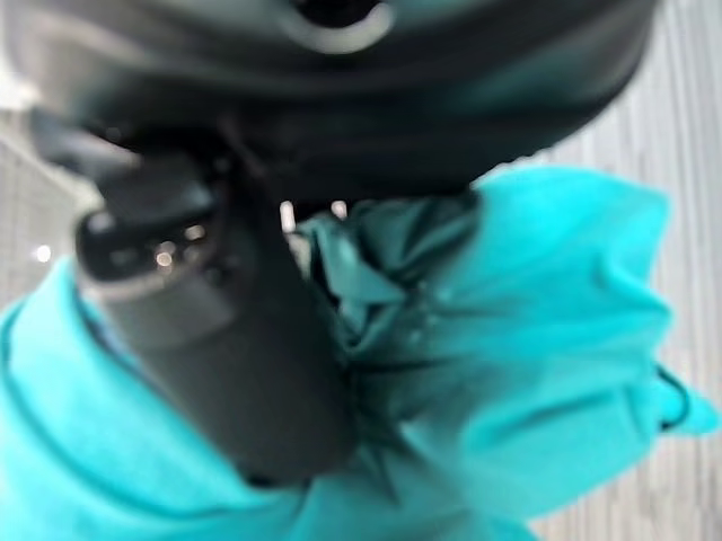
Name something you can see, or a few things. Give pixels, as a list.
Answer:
- teal cloth [530,361]

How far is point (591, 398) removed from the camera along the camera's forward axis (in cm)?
13.2

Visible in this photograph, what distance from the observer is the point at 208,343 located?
3.24 inches

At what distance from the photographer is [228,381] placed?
0.303 ft

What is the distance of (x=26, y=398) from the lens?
102 mm

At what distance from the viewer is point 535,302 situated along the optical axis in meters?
0.133

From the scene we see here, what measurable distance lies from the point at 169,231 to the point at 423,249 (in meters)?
0.091

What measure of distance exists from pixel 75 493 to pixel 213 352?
0.191 feet

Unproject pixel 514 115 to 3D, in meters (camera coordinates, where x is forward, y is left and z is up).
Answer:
(0.084, -0.038, 0.041)

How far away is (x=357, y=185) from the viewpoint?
9.8 centimetres

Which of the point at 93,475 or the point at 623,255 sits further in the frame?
the point at 623,255

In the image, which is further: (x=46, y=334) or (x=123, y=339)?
(x=46, y=334)

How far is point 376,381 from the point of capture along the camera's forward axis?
13.9 cm

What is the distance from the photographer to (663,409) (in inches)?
5.25

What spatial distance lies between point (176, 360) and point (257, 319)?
0.021 meters

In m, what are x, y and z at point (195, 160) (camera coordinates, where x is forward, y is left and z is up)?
(0.062, 0.030, 0.022)

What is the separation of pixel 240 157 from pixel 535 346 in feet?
0.397
